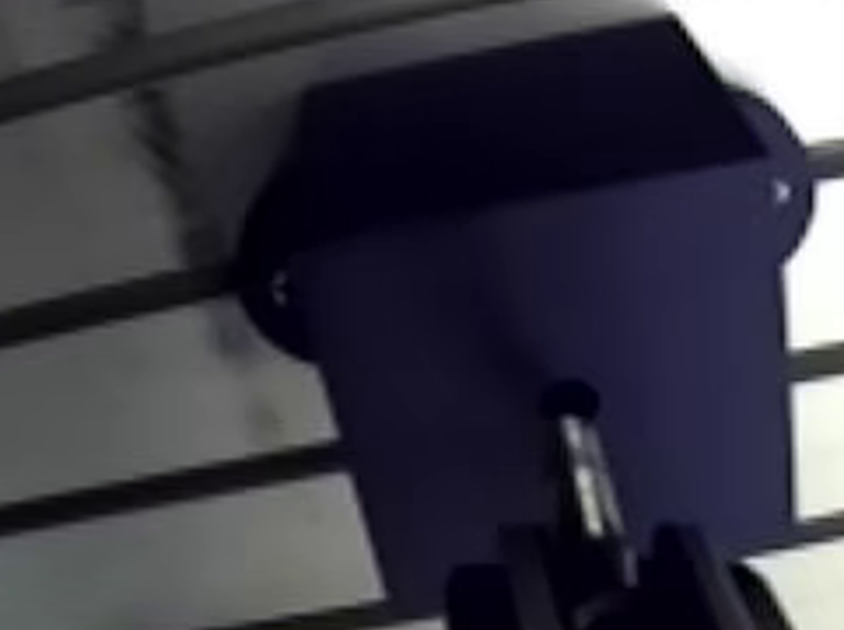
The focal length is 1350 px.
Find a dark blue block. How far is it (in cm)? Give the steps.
Pixel: (516, 236)
Opposite edges: (307, 360), (785, 269)
Size in pixels = sqrt((785 - 307)^2 + (360 - 269)^2) = 487 px
True size: about 7.6 cm
Distance from the camera = focal length * true size / size in pixels = 1350 * 7.6 / 487 = 21.1 cm
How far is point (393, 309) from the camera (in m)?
0.203
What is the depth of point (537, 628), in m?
0.149
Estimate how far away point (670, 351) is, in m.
0.208
